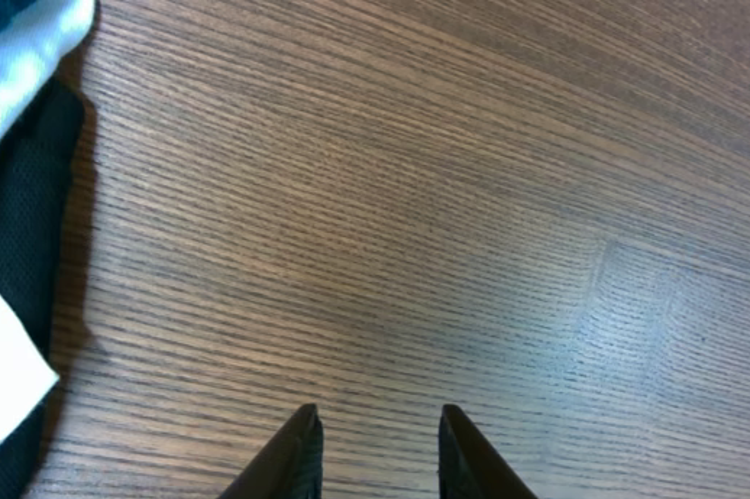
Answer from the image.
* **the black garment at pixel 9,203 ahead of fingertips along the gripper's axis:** 21 mm
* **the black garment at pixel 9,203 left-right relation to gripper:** left
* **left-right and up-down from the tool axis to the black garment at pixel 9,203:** left: 77 mm, up: 41 mm
